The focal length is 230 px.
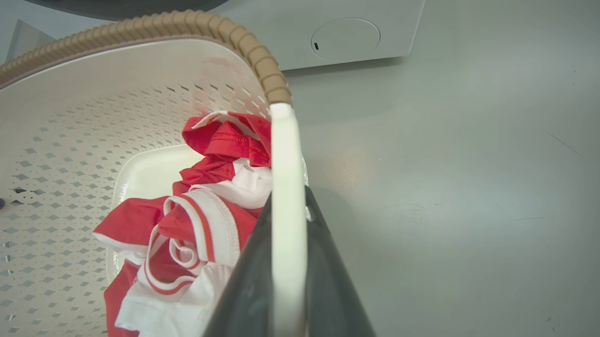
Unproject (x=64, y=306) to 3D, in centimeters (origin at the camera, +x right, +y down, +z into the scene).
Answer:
(-22.6, 11.4, 21.1)

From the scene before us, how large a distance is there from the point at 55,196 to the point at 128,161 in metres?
0.072

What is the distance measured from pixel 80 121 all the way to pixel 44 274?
149 millimetres

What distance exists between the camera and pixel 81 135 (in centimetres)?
21.7

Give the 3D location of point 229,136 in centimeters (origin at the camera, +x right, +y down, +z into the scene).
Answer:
(-5.3, -3.7, 17.0)

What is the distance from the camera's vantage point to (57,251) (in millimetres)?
219

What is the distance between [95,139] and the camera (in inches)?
8.88

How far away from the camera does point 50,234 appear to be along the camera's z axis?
8.51 inches

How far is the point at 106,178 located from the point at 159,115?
0.109 meters

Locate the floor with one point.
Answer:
(445,186)

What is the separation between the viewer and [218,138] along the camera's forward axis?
17.5cm

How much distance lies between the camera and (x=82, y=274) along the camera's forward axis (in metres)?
0.230

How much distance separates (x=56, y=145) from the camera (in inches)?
8.26

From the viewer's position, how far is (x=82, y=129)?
212 mm

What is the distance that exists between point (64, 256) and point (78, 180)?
76mm
